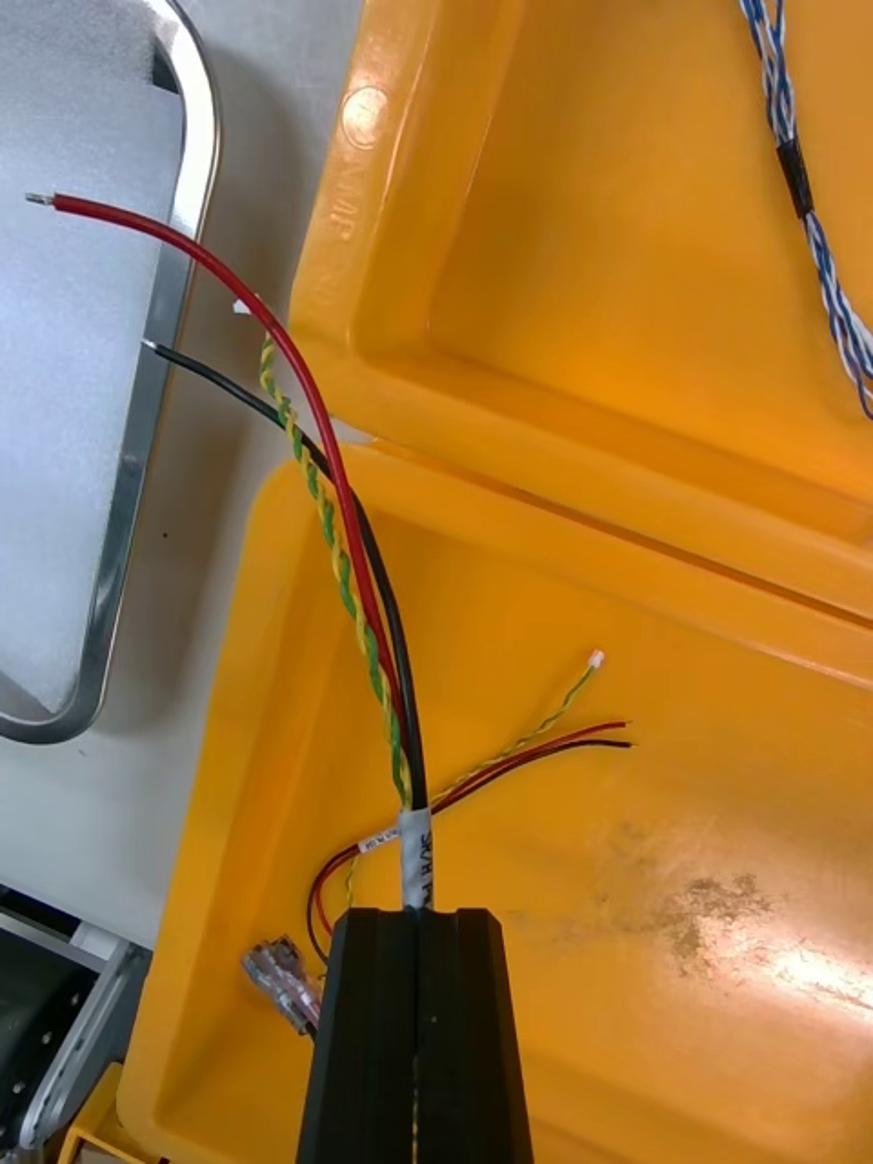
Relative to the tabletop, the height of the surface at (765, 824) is 25 mm.
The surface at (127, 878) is 0 mm above the tabletop.
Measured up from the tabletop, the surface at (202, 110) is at 31 mm.
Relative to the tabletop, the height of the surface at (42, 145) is 0 mm.
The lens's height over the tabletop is 247 mm.
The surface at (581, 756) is 19 mm above the tabletop.
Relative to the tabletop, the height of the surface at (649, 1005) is 26 mm.
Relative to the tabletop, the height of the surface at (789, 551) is 81 mm.
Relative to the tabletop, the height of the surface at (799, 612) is 82 mm.
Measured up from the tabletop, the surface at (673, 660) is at 19 mm.
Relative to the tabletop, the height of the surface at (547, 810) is 19 mm.
